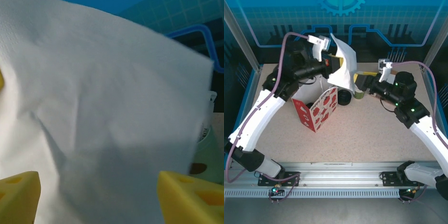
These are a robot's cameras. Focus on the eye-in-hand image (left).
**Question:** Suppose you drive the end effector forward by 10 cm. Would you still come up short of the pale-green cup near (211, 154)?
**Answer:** yes

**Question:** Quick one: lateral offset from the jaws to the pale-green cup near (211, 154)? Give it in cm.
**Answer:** 24.1 cm right

